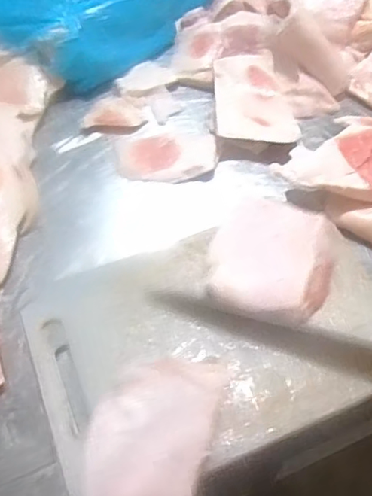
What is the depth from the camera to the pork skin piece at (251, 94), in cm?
71.3
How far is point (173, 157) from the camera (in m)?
0.667
